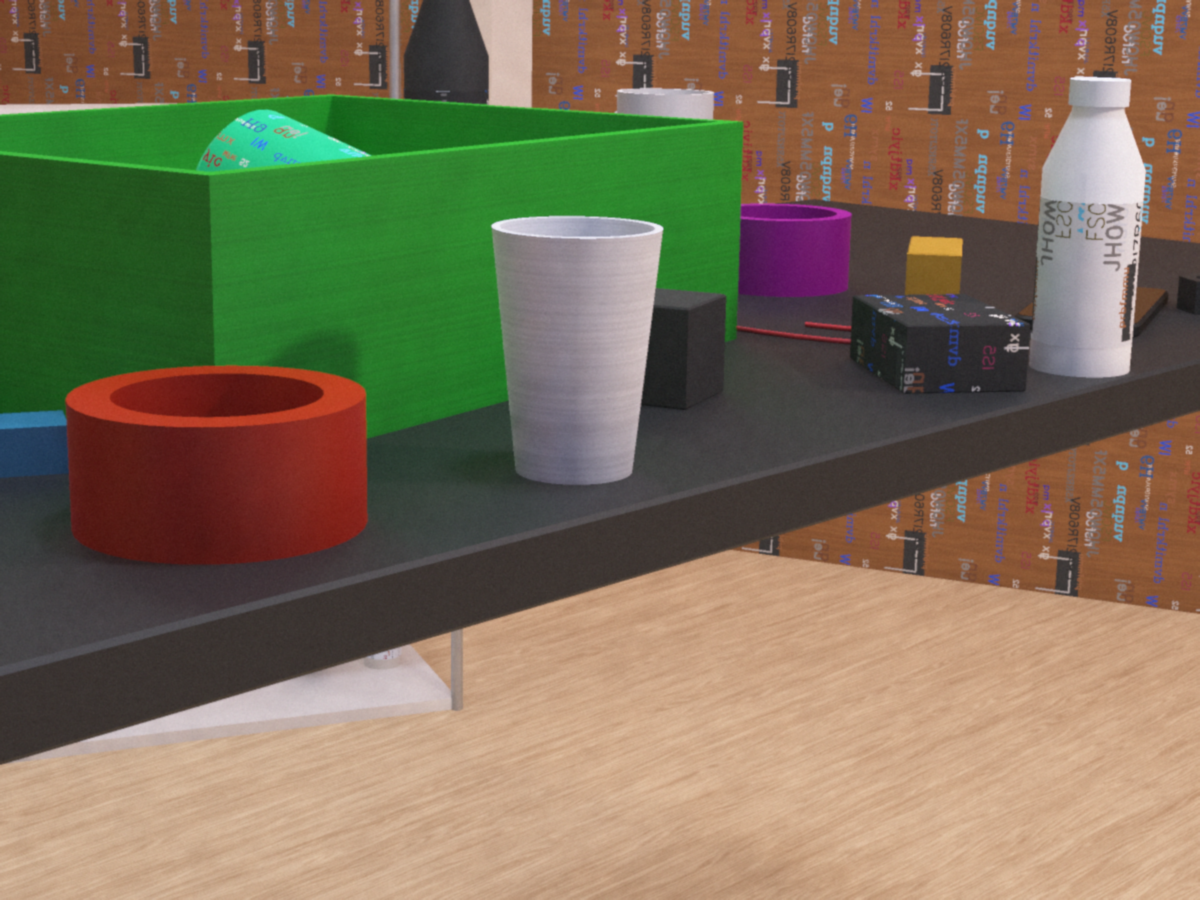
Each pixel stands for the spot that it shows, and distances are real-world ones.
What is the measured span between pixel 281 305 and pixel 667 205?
28.8cm

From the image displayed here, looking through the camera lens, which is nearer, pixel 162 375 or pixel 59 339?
pixel 162 375

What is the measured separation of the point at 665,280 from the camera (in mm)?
1042

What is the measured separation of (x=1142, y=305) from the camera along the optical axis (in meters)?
1.20

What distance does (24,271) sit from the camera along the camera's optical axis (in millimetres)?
835

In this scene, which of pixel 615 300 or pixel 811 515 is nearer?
pixel 615 300

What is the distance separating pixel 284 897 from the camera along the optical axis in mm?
2213

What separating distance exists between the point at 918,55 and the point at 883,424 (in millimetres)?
2459

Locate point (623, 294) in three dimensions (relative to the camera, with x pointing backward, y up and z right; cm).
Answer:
(-77.2, 6.0, 0.9)

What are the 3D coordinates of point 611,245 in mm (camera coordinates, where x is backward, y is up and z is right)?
(-762, 78, 4)

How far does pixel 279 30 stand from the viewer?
12.208ft

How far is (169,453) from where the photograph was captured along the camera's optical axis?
66.9cm

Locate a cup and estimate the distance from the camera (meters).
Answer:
[575,341], 0.772 meters

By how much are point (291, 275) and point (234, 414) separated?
7.7cm

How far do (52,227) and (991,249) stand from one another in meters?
0.85

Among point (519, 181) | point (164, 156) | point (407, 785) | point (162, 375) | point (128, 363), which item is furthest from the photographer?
point (407, 785)

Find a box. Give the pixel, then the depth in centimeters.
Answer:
(939,343), 97.0 centimeters

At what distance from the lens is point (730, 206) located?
42.74 inches

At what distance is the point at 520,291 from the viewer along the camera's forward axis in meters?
0.77
